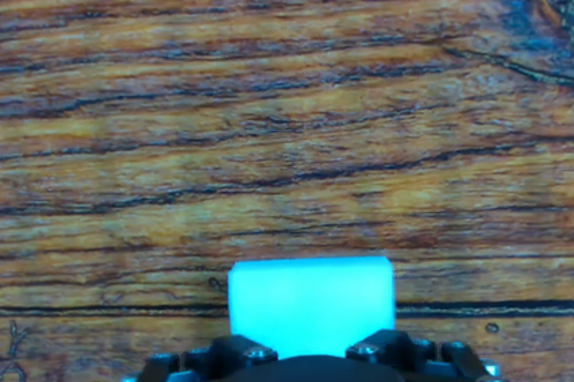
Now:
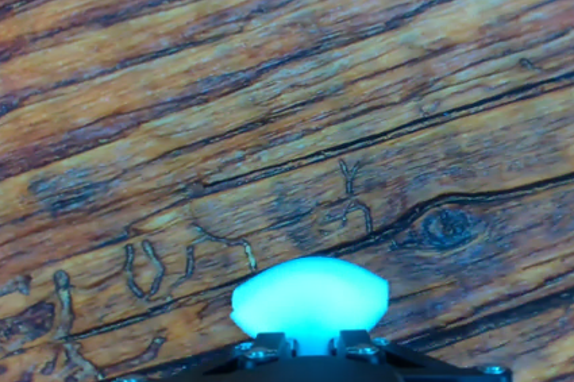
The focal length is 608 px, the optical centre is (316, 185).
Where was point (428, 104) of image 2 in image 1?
[111, 294]
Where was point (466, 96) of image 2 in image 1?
[149, 297]
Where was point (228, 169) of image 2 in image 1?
out of view
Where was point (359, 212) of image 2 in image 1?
[16, 375]
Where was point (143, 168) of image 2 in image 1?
out of view
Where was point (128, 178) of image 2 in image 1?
out of view
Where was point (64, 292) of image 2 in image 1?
out of view
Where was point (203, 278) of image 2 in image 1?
out of view
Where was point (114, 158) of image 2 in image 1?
out of view
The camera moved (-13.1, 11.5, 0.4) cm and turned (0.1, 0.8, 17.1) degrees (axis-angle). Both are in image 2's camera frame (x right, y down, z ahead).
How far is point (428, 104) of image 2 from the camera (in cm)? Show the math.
Same point in image 1: (111, 294)
Lens distortion: small
Corrected for the turn = (111, 294) rotated by (-0.1, -0.8, -17.1) degrees = (143, 353)
Disparity in x = 143 - 428 = -285 px
Pixels from centre = 143 - 316 = -173 px
Depth = (focal length * move right - pixels from centre * move ahead) / disparity = (608 * (-13.1) - (-173) * 0.4) / (-285) = (-7964.8 - (-69.2)) / (-285) = -7895.6 / (-285) = 27.7 cm
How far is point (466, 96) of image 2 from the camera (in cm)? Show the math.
Same point in image 1: (149, 297)
Lens distortion: small
Corrected for the turn = (149, 297) rotated by (-0.1, -0.8, -17.1) degrees = (181, 344)
Disparity in x = 181 - 466 = -285 px
Pixels from centre = 181 - 316 = -135 px
Depth = (focal length * move right - pixels from centre * move ahead) / disparity = (608 * (-13.1) - (-135) * 0.4) / (-285) = (-7964.8 - (-54)) / (-285) = -7910.8 / (-285) = 27.8 cm
